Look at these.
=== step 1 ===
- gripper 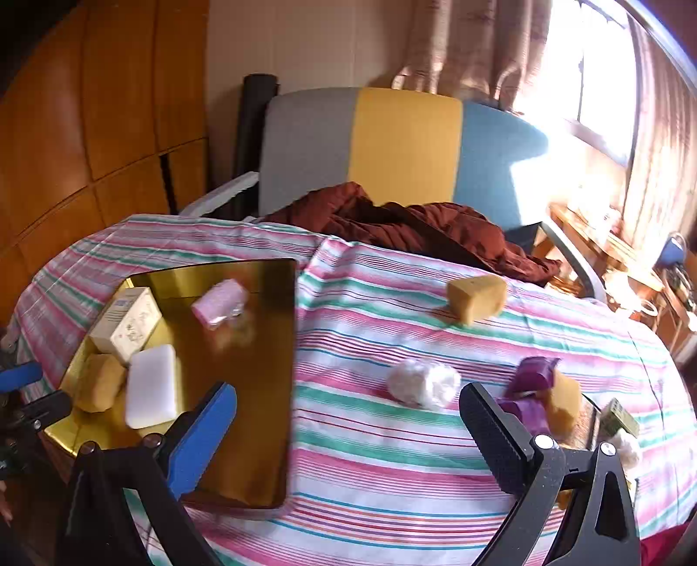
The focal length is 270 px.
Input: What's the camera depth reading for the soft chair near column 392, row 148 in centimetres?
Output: approx. 80.9 centimeters
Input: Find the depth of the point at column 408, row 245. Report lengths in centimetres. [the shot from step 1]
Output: approx. 54.2 centimeters
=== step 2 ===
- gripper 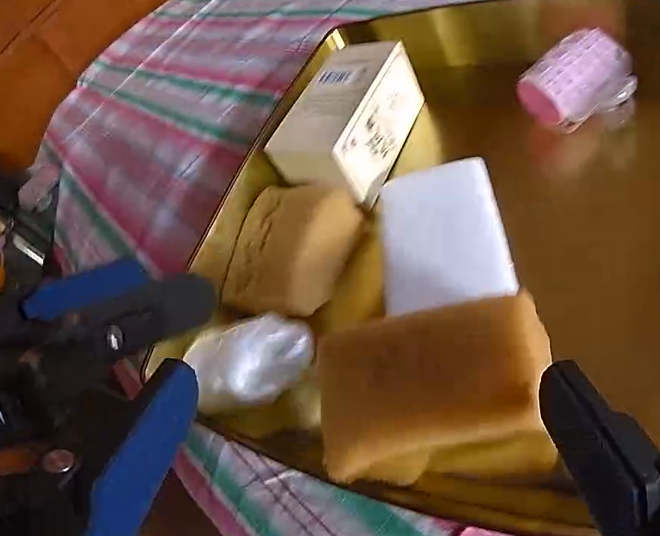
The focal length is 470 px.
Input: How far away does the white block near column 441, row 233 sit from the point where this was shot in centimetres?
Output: approx. 21.2 centimeters
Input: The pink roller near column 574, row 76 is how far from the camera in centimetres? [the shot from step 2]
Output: approx. 21.3 centimeters
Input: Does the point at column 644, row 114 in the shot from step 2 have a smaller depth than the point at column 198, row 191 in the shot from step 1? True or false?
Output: true
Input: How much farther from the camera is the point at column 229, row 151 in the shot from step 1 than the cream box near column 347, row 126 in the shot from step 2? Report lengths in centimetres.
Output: 93.2 centimeters
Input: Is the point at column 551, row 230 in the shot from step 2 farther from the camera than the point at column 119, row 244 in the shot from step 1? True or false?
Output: false
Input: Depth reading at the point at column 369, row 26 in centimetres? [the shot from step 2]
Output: approx. 29.9 centimeters
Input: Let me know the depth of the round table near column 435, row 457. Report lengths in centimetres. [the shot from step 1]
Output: approx. 20.1 centimeters
